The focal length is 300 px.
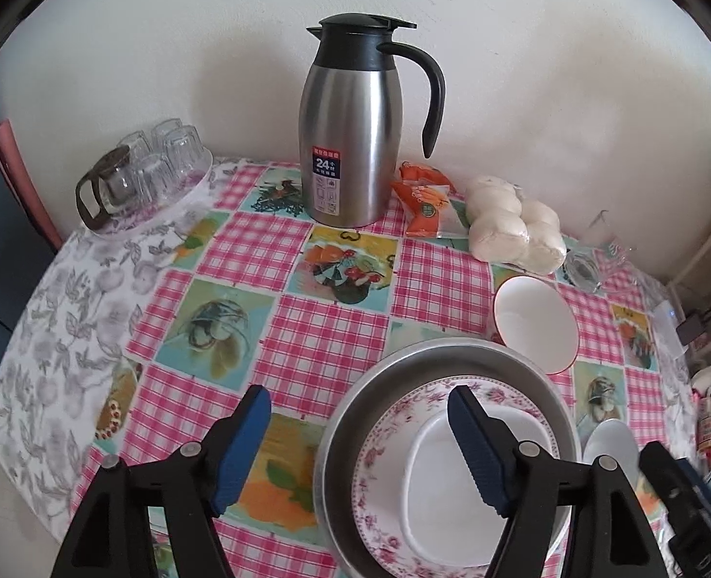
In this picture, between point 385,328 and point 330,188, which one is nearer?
point 385,328

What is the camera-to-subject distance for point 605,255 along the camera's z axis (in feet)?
1.02

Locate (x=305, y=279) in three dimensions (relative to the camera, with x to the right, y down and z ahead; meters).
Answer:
(-0.057, -0.011, 0.340)

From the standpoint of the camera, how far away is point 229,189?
1.441ft

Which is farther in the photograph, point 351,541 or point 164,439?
point 164,439

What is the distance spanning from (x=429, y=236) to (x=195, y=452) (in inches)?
14.28

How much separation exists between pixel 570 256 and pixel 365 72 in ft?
1.27

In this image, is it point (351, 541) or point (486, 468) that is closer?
point (486, 468)

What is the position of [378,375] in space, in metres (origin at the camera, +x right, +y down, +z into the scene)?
(0.017, 0.065, 0.219)

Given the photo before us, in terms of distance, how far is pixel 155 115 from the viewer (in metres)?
0.44

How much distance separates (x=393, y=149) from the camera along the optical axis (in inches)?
13.16

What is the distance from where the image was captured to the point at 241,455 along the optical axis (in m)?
0.08

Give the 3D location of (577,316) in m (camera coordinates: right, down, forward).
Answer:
(0.313, 0.031, 0.335)

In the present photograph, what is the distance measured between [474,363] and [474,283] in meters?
0.14

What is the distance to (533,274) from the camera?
14.74 inches

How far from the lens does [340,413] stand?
20.0cm

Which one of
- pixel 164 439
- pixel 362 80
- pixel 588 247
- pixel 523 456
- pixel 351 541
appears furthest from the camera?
pixel 588 247

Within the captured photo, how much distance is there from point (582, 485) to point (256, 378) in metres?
0.28

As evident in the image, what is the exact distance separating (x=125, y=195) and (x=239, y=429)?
0.53 m

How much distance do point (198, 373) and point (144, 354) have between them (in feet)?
0.26

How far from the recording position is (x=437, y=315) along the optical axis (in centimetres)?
32.3

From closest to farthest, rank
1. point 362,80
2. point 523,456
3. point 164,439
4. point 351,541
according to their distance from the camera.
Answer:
point 523,456 < point 351,541 < point 164,439 < point 362,80

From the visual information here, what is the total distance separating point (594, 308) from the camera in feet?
1.15
